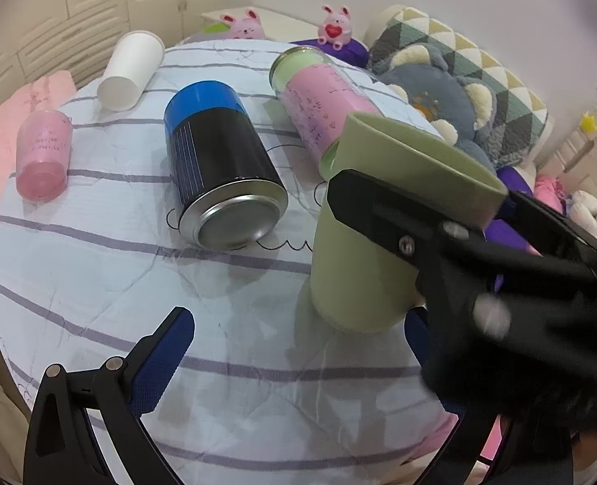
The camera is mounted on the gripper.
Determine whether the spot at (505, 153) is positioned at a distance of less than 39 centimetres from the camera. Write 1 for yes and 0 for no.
0
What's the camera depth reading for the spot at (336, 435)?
11.5 centimetres
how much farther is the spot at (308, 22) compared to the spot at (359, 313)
91.3 centimetres
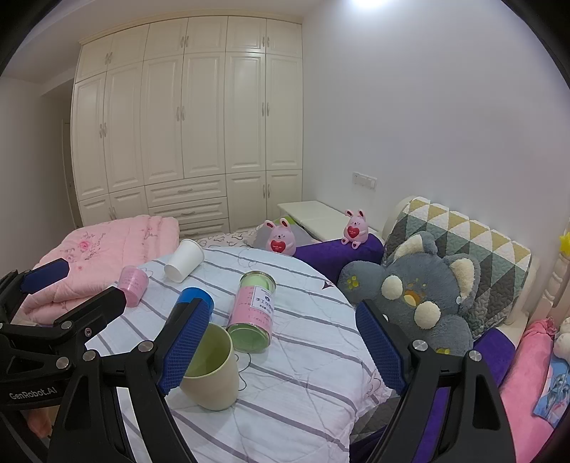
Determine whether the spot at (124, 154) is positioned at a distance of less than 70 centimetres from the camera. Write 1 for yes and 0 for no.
0
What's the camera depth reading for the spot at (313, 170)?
195.9 centimetres
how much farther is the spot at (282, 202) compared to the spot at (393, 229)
133.7 centimetres
